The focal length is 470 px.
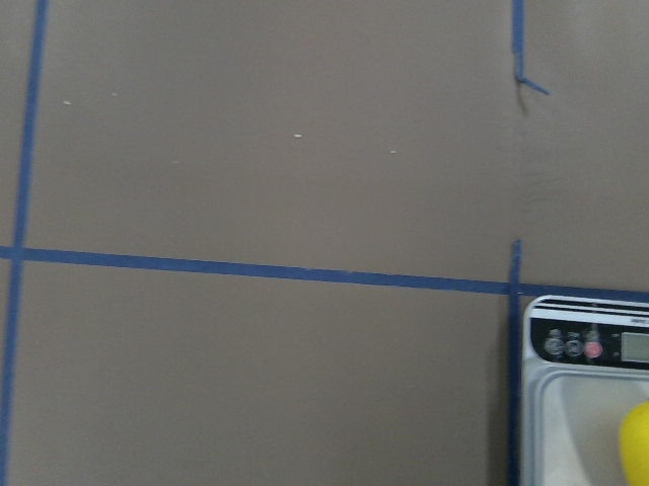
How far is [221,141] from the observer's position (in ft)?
1.261

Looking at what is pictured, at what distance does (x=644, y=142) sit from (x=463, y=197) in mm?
160

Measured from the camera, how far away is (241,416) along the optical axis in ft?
1.207

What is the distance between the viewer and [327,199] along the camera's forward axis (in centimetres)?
38.2

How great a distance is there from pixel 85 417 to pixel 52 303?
9.4cm

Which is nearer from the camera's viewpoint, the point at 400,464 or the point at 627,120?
the point at 400,464

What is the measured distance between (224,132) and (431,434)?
29.3 cm

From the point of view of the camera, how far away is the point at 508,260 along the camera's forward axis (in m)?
0.381

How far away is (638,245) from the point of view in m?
0.384

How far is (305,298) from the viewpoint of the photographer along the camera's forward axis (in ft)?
1.233

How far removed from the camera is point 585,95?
15.45 inches

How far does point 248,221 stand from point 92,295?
0.449 feet

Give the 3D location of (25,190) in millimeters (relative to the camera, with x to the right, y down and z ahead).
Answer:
(-242, -44, 380)

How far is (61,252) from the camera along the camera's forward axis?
1.235ft

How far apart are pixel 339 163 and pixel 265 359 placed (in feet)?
0.554

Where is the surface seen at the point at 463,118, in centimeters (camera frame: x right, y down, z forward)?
(11.5, -10.4, 38.9)

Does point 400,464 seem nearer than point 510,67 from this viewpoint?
Yes

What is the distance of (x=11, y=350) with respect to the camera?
0.370 m

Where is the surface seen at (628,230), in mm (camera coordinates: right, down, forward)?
(249, -12, 384)

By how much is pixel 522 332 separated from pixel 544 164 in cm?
13.9
